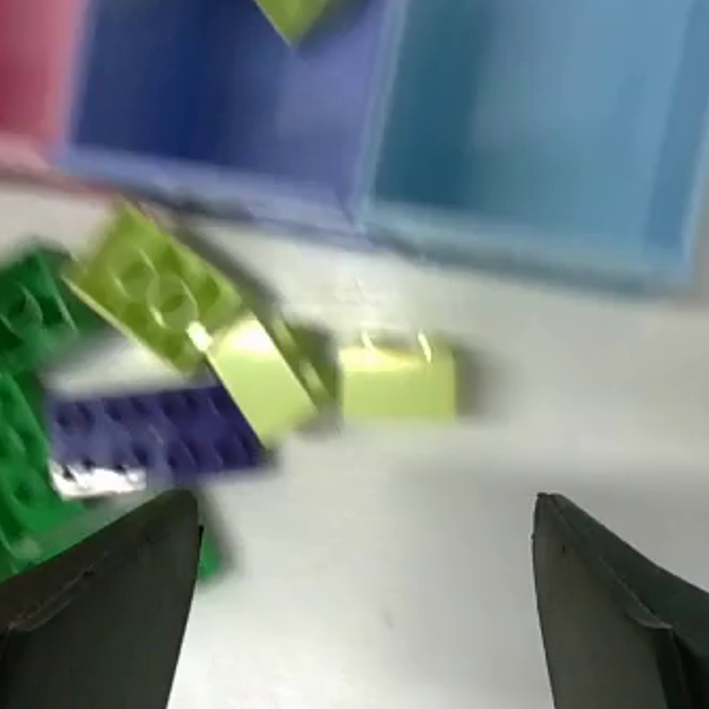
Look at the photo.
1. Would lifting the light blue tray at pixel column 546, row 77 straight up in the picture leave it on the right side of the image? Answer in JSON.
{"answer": "yes"}
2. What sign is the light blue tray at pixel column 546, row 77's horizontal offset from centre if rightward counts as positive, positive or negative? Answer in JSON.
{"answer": "positive"}
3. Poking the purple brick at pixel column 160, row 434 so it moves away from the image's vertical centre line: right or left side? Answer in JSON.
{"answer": "right"}
